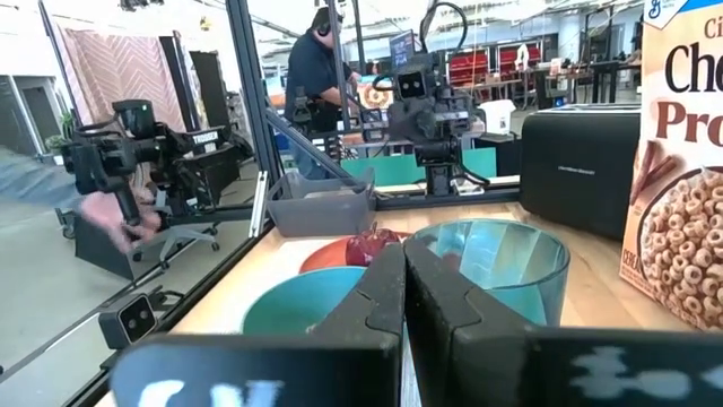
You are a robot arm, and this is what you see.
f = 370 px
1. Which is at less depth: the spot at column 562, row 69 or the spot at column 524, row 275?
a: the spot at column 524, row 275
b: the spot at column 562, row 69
a
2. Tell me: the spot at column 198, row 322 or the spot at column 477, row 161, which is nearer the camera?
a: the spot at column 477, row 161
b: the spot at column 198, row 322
b
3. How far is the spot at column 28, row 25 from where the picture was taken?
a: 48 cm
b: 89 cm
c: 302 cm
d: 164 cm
c
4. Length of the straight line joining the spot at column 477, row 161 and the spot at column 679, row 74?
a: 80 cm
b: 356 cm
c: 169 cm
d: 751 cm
c
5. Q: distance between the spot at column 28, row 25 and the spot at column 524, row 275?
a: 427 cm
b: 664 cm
a
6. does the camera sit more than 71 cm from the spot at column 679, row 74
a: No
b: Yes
a
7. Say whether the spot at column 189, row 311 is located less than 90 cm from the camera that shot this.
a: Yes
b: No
a
